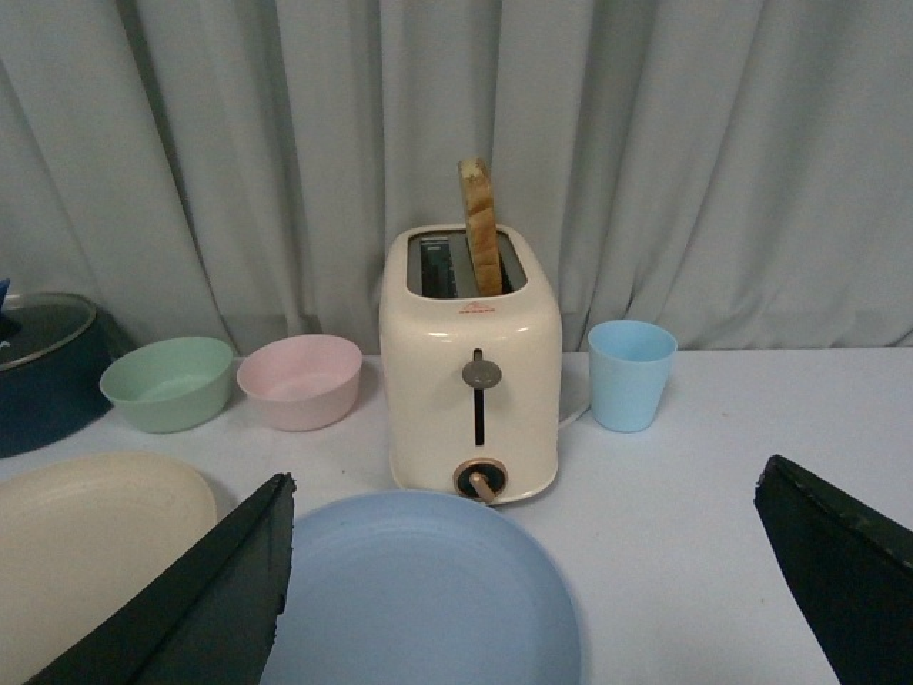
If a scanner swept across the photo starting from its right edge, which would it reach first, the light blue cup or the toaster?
The light blue cup
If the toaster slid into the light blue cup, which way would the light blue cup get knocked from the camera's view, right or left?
Right
